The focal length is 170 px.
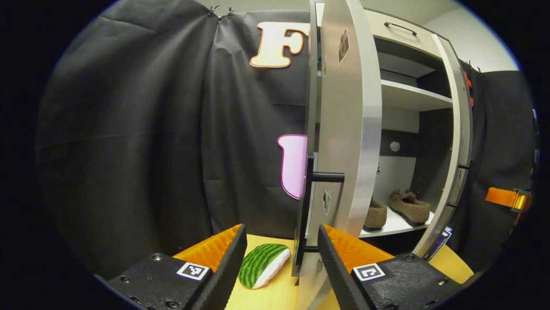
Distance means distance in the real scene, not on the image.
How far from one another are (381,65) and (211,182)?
2.826 feet

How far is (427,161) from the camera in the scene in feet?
1.541

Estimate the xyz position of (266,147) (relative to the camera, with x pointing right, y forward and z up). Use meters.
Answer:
(-0.034, 0.665, 0.033)

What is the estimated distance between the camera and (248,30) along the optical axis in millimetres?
594

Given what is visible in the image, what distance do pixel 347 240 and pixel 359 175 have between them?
54 millimetres

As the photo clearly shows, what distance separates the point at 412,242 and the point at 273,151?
703 mm

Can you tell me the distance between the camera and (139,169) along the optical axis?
0.354 meters

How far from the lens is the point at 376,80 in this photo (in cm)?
9.4

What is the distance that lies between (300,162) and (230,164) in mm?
278

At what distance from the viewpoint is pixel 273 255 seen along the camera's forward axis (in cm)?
50.6

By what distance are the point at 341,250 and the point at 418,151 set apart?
0.727 m

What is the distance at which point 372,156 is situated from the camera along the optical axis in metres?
0.102

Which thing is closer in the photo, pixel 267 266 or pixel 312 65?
pixel 312 65

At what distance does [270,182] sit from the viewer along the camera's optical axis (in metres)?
0.686

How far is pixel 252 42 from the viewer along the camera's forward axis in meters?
0.601

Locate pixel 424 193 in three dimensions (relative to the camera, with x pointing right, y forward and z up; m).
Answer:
(0.581, 0.464, -0.177)

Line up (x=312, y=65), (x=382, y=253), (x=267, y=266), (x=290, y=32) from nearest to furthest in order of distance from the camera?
(x=382, y=253)
(x=312, y=65)
(x=267, y=266)
(x=290, y=32)

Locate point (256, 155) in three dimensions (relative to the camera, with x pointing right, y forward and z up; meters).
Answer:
(-0.074, 0.672, -0.003)

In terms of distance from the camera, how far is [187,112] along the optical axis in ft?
1.820

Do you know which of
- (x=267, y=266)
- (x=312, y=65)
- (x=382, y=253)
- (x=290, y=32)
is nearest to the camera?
(x=382, y=253)

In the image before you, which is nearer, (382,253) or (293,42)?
(382,253)

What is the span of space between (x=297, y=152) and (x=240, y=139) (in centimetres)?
23.3
